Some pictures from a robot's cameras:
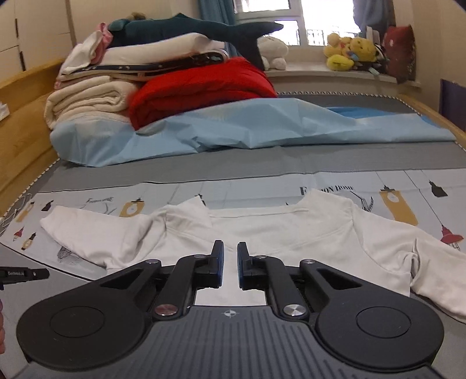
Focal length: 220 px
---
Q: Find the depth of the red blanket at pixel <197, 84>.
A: The distance from the camera to the red blanket at pixel <197, 84> is 0.657 metres.
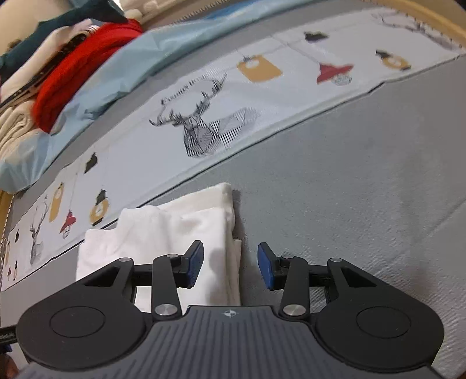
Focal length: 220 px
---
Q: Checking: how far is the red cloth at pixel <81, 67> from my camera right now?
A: Along the camera's viewing axis, the red cloth at pixel <81, 67> is 0.539 metres out.
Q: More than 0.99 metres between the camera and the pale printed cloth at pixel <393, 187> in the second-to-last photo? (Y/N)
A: N.
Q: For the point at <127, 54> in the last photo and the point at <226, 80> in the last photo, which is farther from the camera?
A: Comparing the point at <226, 80> in the last photo and the point at <127, 54> in the last photo, the more distant object is the point at <127, 54> in the last photo.
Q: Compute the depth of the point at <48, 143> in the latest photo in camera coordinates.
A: From the lens, the point at <48, 143> in the latest photo is about 0.689 metres away.
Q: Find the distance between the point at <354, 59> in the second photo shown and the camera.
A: The depth of the point at <354, 59> in the second photo shown is 0.288 metres.
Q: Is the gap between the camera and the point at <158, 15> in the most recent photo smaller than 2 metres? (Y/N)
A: Y.
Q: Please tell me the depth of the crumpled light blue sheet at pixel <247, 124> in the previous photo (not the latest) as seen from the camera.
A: The camera sees the crumpled light blue sheet at pixel <247, 124> in the previous photo (not the latest) at a depth of 0.669 metres.
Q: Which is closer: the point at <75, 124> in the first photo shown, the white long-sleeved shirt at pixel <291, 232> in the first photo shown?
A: For the point at <75, 124> in the first photo shown versus the white long-sleeved shirt at pixel <291, 232> in the first photo shown, closer to the camera is the white long-sleeved shirt at pixel <291, 232> in the first photo shown.
